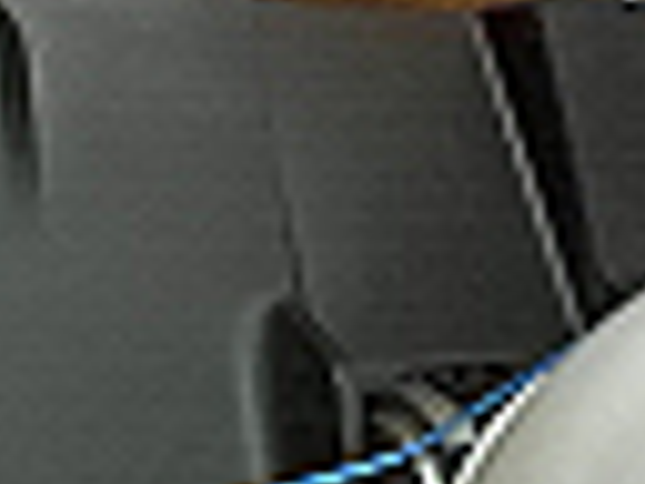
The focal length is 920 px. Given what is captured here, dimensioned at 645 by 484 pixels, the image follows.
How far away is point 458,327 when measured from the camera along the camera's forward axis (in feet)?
1.740

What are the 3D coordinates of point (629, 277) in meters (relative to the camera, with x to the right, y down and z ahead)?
(0.181, 0.022, 0.561)

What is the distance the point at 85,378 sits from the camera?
0.409 m

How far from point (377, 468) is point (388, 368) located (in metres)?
0.108

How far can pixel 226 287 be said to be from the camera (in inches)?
17.70

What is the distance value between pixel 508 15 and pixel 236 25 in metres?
0.201

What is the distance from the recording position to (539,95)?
0.596m

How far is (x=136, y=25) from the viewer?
48.2 cm

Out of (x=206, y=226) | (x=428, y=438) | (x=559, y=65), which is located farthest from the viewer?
(x=559, y=65)

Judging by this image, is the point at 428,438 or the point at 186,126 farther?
the point at 186,126

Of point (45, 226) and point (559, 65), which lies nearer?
point (45, 226)

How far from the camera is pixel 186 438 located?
414mm

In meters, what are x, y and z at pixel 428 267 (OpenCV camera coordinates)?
(0.061, 0.015, 0.540)

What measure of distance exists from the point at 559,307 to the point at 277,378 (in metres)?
0.211

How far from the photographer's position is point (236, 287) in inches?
17.76

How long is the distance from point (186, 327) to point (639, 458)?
0.315 metres

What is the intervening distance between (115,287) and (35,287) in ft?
0.124

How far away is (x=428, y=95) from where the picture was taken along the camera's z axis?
0.595 metres

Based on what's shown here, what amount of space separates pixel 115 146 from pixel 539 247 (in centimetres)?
27.0

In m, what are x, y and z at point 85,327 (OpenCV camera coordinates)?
(-0.111, 0.040, 0.417)

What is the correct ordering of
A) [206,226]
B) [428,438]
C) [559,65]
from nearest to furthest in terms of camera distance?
1. [428,438]
2. [206,226]
3. [559,65]

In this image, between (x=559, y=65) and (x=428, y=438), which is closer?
(x=428, y=438)

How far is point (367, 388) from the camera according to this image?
408mm
